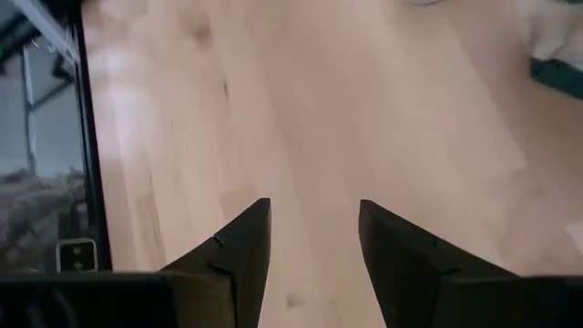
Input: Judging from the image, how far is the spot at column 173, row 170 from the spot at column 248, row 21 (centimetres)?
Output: 20.4
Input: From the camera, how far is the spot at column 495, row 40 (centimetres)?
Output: 24.9
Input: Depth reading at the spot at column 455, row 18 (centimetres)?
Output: 26.4
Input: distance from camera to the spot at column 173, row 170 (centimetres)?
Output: 36.6
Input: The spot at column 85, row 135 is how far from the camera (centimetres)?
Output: 43.9
